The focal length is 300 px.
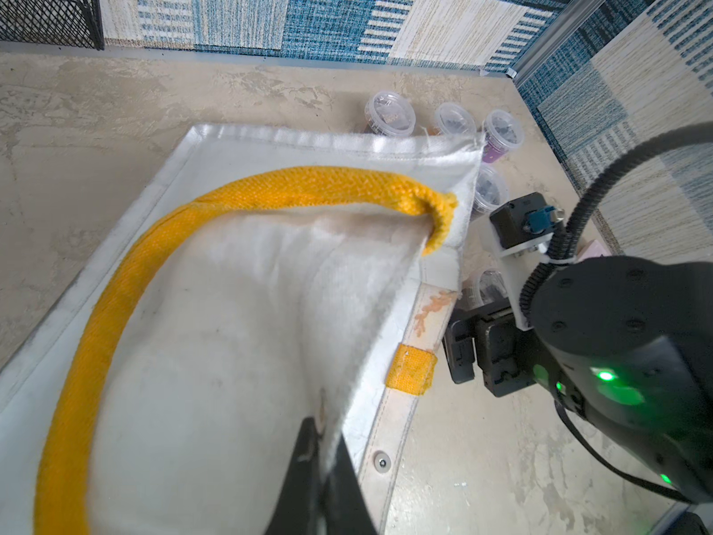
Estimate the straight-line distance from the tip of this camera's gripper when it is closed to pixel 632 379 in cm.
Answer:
14.3

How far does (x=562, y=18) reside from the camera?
2.101 ft

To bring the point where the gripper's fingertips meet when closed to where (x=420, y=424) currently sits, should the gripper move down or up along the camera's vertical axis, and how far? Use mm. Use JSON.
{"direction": "down", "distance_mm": 114}

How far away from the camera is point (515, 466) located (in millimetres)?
378

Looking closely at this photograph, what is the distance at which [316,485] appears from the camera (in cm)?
7.0

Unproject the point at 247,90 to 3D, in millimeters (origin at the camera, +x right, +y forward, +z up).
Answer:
(-153, 394, 230)

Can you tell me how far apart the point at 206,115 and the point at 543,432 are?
22.40 inches

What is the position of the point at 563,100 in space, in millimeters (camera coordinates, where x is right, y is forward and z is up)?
(446, 702, 342)

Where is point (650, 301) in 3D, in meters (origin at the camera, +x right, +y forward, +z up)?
(0.136, 0.158, -0.014)

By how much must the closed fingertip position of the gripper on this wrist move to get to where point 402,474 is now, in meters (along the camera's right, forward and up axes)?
(0.056, 0.224, -0.151)

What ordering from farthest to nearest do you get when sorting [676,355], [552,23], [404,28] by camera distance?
[552,23], [404,28], [676,355]

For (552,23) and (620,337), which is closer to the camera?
(620,337)

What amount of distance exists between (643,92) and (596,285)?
0.641m

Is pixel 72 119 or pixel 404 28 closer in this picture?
pixel 72 119

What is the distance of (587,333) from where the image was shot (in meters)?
0.163

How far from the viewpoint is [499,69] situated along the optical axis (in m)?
0.707

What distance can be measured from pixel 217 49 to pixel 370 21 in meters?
0.247

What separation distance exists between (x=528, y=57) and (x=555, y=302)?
73.4 centimetres

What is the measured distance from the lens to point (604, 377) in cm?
15.6

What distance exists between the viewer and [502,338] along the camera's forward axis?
263 millimetres

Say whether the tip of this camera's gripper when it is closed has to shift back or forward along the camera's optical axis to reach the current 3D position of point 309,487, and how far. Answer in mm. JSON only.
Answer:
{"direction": "back", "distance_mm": 28}

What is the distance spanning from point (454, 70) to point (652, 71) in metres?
0.326

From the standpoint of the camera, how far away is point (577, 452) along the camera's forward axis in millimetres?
422

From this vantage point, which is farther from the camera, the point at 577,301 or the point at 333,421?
the point at 577,301

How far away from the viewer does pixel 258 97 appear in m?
0.397

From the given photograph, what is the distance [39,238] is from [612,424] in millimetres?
465

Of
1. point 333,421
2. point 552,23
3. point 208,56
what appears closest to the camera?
point 333,421
